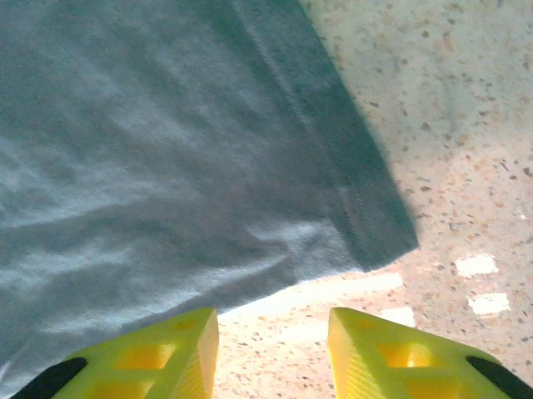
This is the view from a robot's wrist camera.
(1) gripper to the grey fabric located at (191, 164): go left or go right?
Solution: left
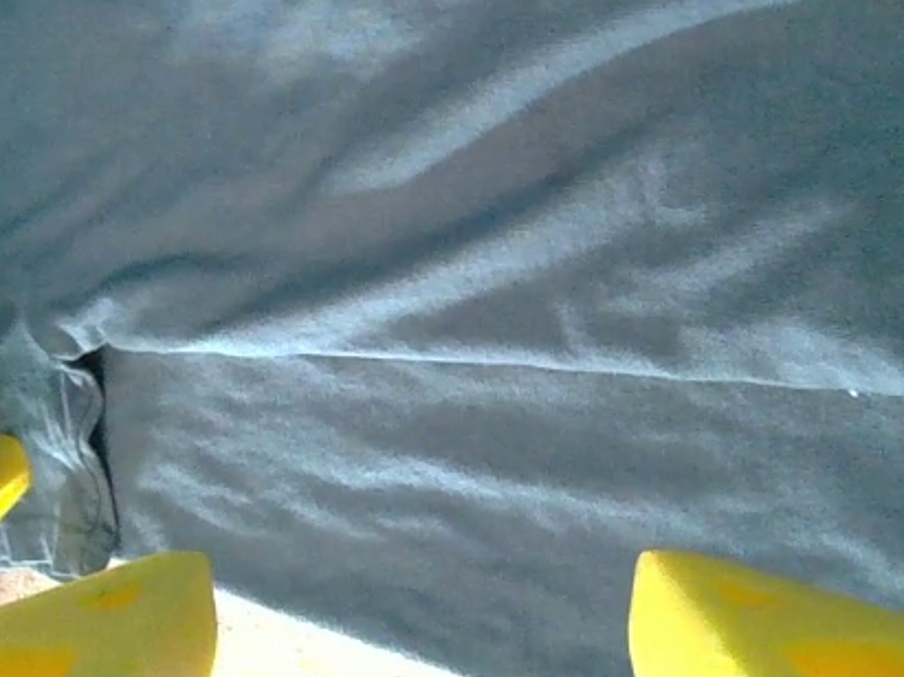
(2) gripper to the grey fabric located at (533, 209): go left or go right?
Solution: right
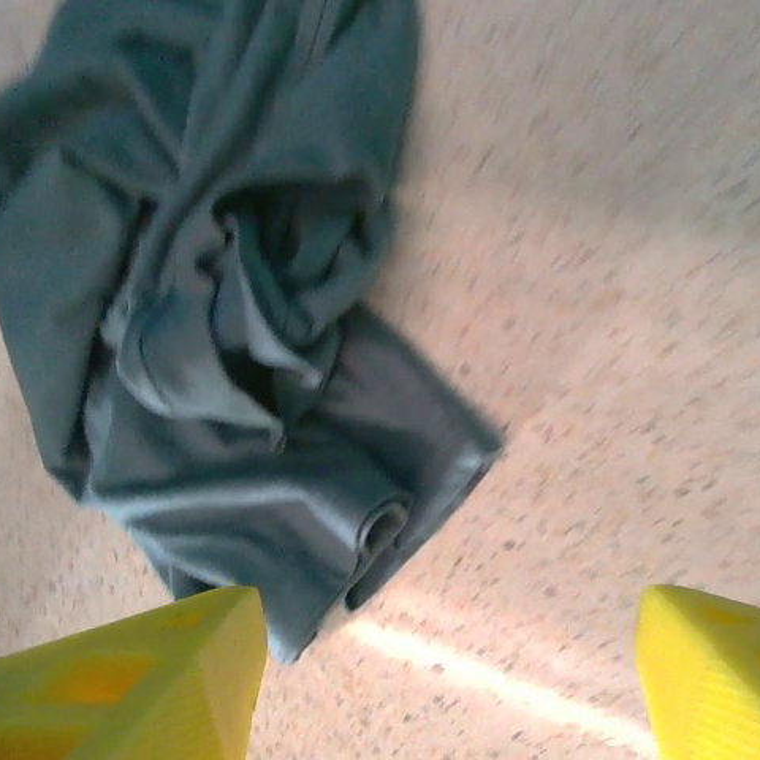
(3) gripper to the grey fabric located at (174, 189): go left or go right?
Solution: left
